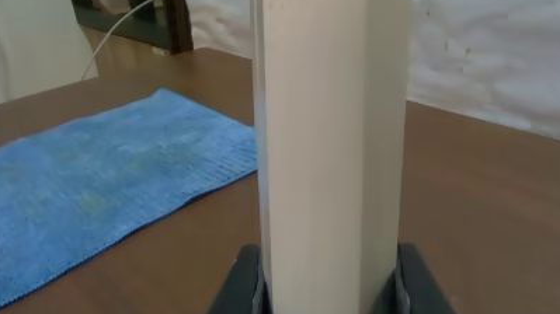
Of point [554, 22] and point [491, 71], point [491, 71] is lower.
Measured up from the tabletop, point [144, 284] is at zero millimetres.
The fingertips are one hundred seventy-two millimetres off the tabletop.
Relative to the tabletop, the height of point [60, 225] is zero millimetres.
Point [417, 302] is one hundred eighty-six millimetres above the tabletop.
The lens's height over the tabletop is two hundred forty millimetres.
